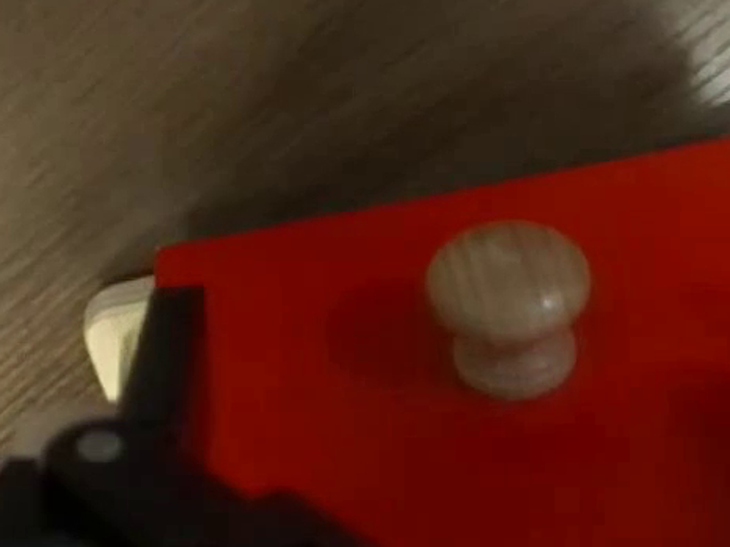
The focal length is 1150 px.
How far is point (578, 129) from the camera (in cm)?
23.2
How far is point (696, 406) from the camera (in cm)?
16.8
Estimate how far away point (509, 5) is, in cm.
21.6
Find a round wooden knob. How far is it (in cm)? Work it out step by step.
Position in the image: (509, 286)
Opposite edges: (508, 221), (508, 400)
Apparent size = 400 - 221 = 179 px
True size: about 2.8 cm
Depth = focal length * true size / apparent size = 1150 * 2.8 / 179 = 18.0 cm
